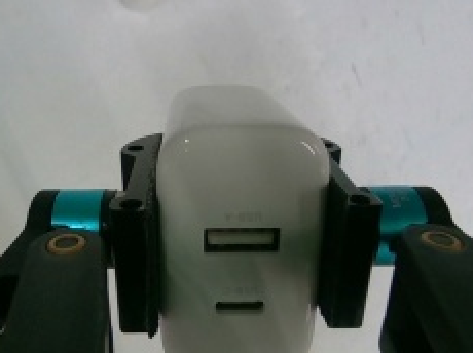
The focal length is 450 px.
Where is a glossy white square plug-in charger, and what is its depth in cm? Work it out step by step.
Position in the image: (241, 167)
Opposite edges: (161, 230), (321, 230)
Size in pixels = 321 − 161 = 160 px
Physical size ≈ 3.2 cm
Distance from the camera = focal length × physical size / size in pixels = 450 × 3.2 / 160 = 9.0 cm
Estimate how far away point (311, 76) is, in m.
0.27
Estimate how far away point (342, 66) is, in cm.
27.0
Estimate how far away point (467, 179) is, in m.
0.29
